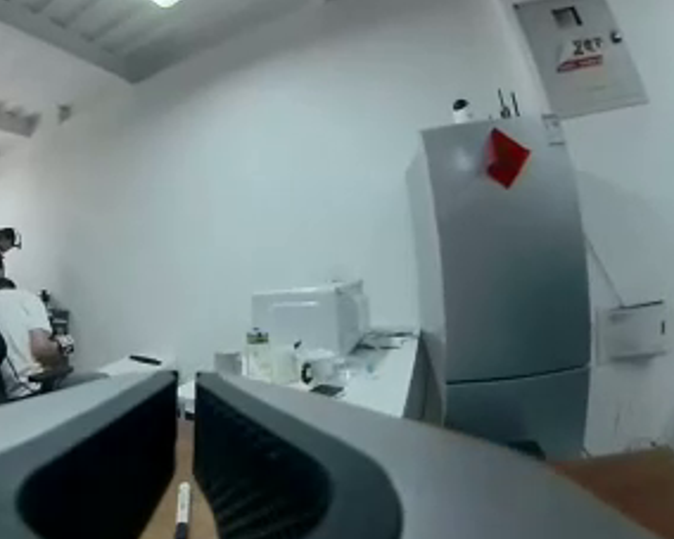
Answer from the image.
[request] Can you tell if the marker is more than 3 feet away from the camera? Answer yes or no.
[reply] no
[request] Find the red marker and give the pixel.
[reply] No red marker in view, so I can't say.
